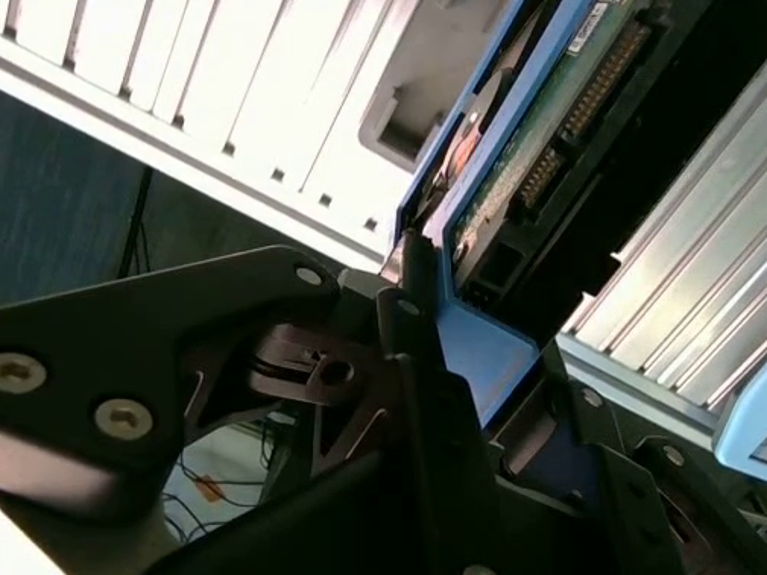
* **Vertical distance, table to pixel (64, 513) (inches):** 16.2
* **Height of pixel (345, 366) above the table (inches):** 14.4
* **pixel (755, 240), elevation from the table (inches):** 0.0
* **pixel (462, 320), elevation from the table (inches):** 13.4
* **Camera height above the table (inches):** 18.1
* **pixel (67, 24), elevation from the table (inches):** 0.0
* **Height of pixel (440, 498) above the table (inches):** 15.9
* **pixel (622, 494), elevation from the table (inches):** 15.3
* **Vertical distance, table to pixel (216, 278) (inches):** 14.5
